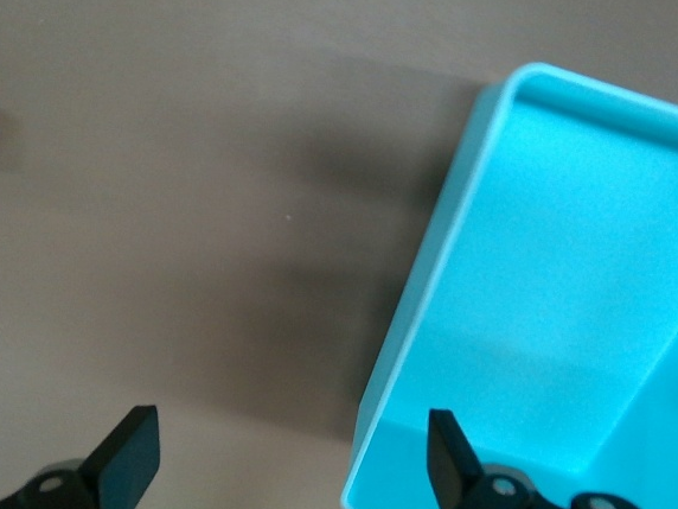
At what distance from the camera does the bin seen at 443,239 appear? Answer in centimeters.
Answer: 26.9 centimetres.
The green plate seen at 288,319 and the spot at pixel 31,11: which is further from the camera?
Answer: I don't see a green plate.
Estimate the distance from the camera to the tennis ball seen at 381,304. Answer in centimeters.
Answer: This image doesn't seem to have a tennis ball in it.
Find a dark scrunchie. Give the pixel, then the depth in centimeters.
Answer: I don't see a dark scrunchie.
